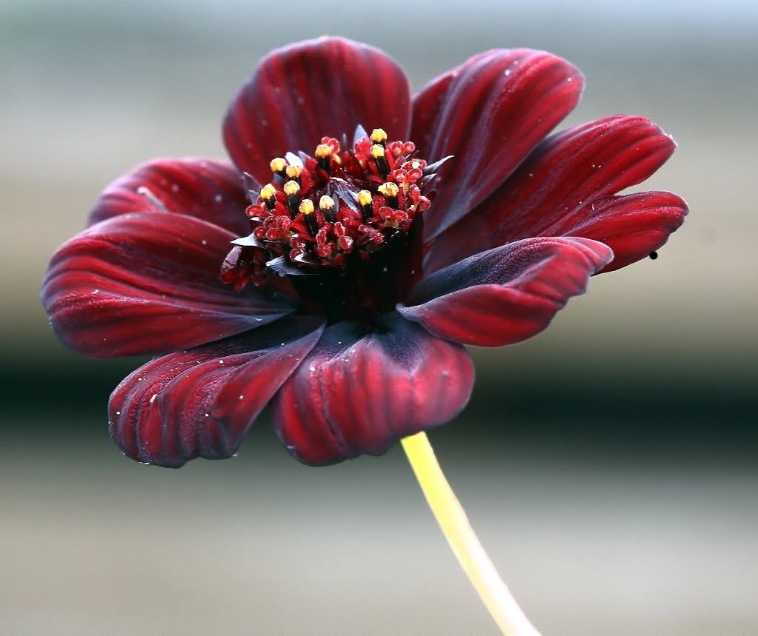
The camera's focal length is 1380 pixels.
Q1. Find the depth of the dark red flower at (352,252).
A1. approx. 3.4 in

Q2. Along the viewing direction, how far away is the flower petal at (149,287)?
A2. approx. 3.6 in

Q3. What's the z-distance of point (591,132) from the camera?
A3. approx. 3.5 in

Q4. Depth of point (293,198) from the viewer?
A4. approx. 3.5 in

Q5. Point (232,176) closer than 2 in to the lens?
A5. no

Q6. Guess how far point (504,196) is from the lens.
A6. approx. 3.6 in

